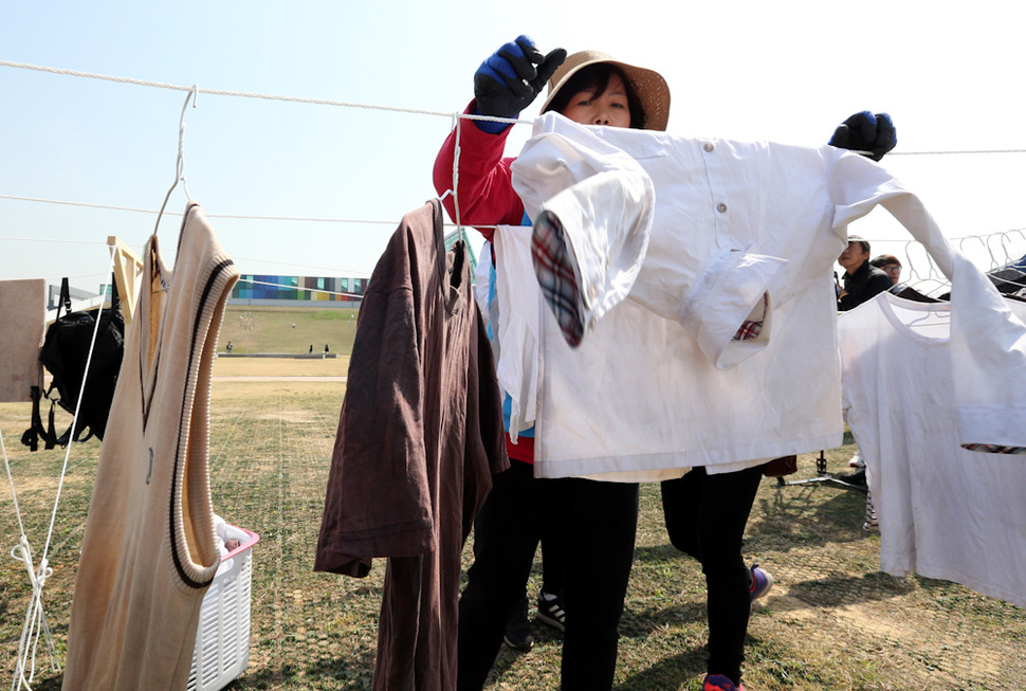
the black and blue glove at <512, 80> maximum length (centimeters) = 21
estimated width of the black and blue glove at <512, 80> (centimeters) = 12
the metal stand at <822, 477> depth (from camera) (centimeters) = 450
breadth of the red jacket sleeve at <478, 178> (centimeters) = 17
